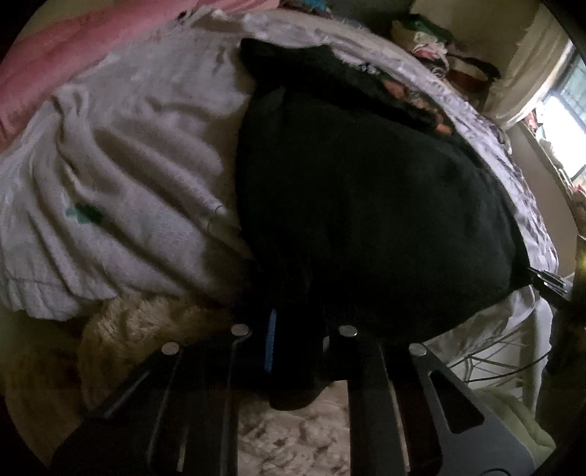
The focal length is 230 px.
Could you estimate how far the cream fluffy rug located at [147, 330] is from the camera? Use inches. about 3.4 inches
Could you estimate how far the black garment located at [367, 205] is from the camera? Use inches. about 5.3 inches
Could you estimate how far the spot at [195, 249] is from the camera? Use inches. about 4.3 inches
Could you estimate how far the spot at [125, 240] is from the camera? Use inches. about 4.0 inches
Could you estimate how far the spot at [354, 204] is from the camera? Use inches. about 5.1 inches
